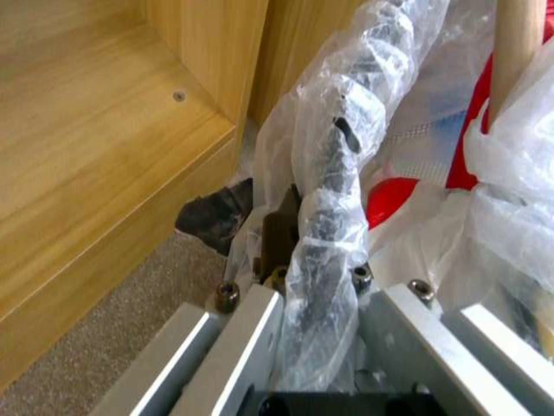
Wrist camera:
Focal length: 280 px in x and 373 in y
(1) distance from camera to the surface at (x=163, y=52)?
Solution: 0.380 metres
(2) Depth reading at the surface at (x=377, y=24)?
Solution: 0.127 metres
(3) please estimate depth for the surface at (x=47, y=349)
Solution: 0.290 metres
